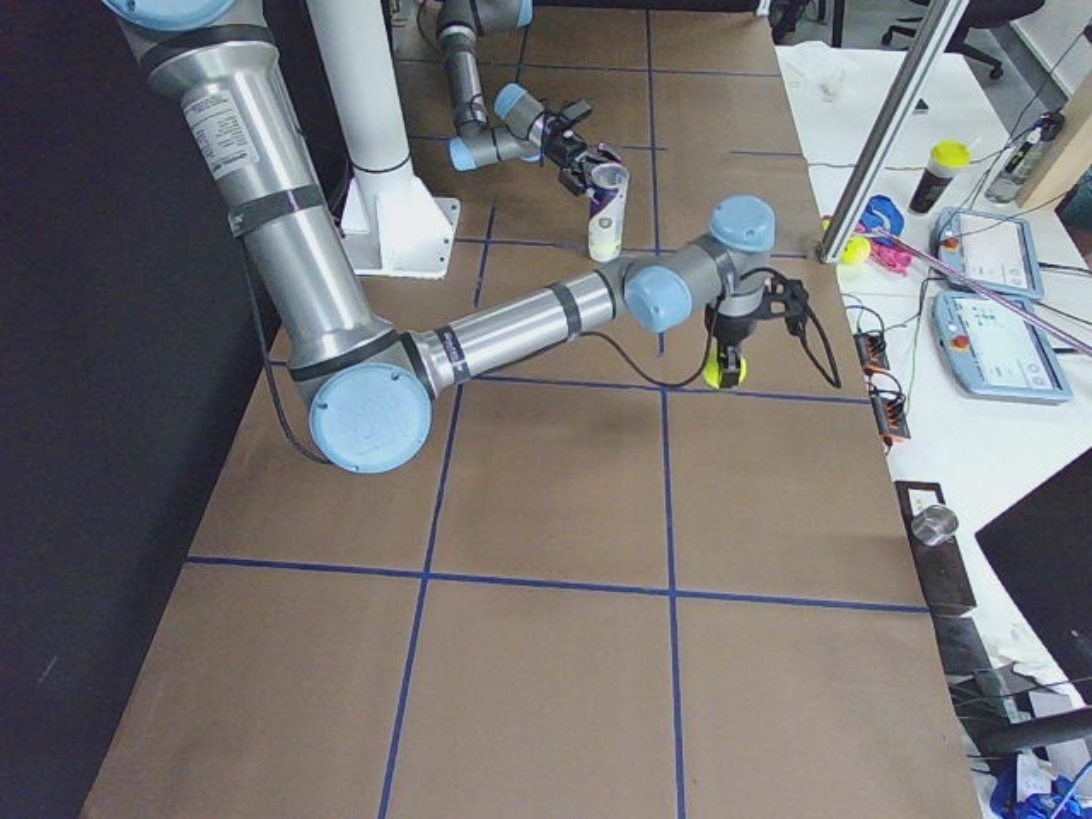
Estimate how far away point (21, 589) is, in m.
0.808
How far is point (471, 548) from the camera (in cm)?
105.0
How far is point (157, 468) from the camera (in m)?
1.095
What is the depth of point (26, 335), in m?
0.773
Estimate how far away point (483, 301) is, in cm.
137.5
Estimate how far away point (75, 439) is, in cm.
88.1
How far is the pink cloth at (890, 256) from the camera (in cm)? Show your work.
Actual size ≈ 10.9 cm
Edge pixels: (870, 246), (910, 266)
Size in pixels = √((910 - 870)² + (266 - 246)²) = 45 px
Focal length ≈ 630 px
Depth = focal length × actual size / size in pixels = 630 × 10.9 / 45 = 152.6 cm
